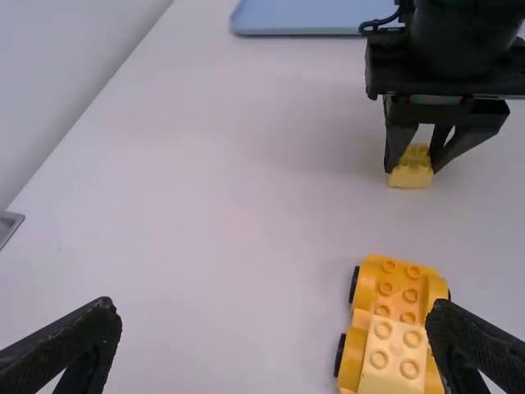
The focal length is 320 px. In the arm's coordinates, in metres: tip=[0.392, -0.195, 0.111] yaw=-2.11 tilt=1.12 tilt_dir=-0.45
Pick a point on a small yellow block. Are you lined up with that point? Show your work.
Small yellow block: pixel (410, 176)
Where the gripper would land if lowered straight down: (313, 384)
Gap right in the picture ≈ 0.094 m
Gap up in the picture ≈ 0.146 m
Picture right, in the arm's axes = (cos(yaw), sin(yaw)) = (cos(-2.11), sin(-2.11)) = (-0.513, -0.858)
Picture up, in the arm's axes = (-sin(yaw), cos(yaw)) = (0.858, -0.513)
Move = gap right × picture right + gap up × picture up = 0.094 × (-0.513, -0.858) + 0.146 × (0.858, -0.513) = (0.077, -0.156) m
New position = tip + move = (0.392, -0.195) + (0.077, -0.156) = (0.469, -0.351) m
Distance to move = √(0.077² + (-0.156)²) = 0.174 m
Lined up (within 0.02 m)? 0.174 ≥ 0.02, so no
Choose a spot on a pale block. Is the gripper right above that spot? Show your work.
Pale block: pixel (394, 361)
Where the gripper would land if lowered straight down: (313, 384)
Gap right in the picture ≈ 0.047 m
Gap up in the picture ≈ 0.005 m
Picture right, in the arm's axes = (cos(yaw), sin(yaw)) = (cos(-2.11), sin(-2.11)) = (-0.513, -0.858)
Picture up, in the arm's axes = (-sin(yaw), cos(yaw)) = (0.858, -0.513)
Move = gap right × picture right + gap up × picture up = 0.047 × (-0.513, -0.858) + 0.005 × (0.858, -0.513) = (-0.020, -0.043) m
New position = tip + move = (0.392, -0.195) + (-0.020, -0.043) = (0.372, -0.238) m
Distance to move = √((-0.020)² + (-0.043)²) = 0.047 m
Lined up (within 0.02 m)? 0.047 ≥ 0.02, so no
